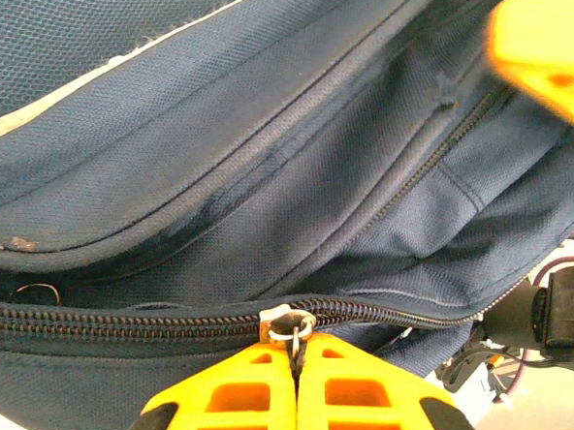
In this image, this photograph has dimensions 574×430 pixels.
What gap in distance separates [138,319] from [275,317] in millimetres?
32

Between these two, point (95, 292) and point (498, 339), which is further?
point (498, 339)

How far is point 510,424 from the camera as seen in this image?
0.427 m

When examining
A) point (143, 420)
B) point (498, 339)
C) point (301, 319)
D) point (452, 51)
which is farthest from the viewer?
point (498, 339)

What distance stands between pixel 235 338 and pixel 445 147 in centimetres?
8.8

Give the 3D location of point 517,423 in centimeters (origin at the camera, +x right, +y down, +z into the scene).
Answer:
(26.9, 24.4, 43.4)

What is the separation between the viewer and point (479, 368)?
0.411 meters

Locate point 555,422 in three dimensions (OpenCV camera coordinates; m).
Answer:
(0.342, 0.265, 0.473)

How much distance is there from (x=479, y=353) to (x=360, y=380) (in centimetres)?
38.4

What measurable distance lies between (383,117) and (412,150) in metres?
0.014

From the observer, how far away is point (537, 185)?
12.8cm

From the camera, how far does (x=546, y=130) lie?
129mm

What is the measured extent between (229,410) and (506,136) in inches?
4.76

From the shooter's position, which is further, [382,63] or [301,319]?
[382,63]

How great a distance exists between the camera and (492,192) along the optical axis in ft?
0.405

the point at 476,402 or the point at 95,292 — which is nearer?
the point at 95,292

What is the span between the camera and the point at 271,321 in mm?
85

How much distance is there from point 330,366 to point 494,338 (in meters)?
0.384

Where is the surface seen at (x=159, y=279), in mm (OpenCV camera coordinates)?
(-39, 20, 117)

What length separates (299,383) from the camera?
2.70 inches

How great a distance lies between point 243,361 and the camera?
0.078 m

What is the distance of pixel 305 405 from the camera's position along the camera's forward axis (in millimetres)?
61

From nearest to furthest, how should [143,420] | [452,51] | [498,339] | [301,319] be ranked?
[143,420]
[301,319]
[452,51]
[498,339]
